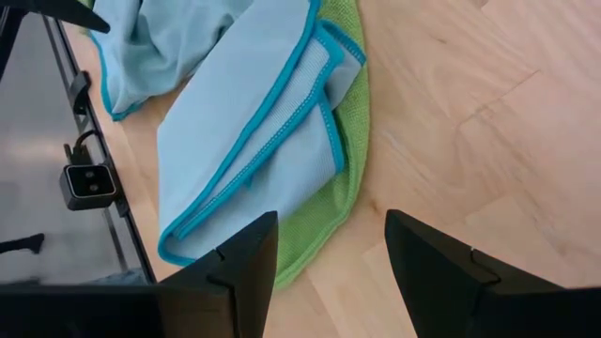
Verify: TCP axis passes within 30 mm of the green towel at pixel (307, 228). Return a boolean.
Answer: false
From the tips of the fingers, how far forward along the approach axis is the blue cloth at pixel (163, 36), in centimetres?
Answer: 22.3 cm or so.
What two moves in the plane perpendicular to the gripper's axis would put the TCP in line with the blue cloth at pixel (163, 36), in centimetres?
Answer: Shift 14.4 cm left and 7.6 cm up.
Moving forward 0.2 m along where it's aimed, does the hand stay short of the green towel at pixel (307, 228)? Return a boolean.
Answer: false
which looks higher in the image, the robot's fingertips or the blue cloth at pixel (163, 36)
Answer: In the image, the blue cloth at pixel (163, 36) appears higher than the robot's fingertips.
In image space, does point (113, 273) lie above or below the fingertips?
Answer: Point (113, 273) appears below the fingertips in the camera image.
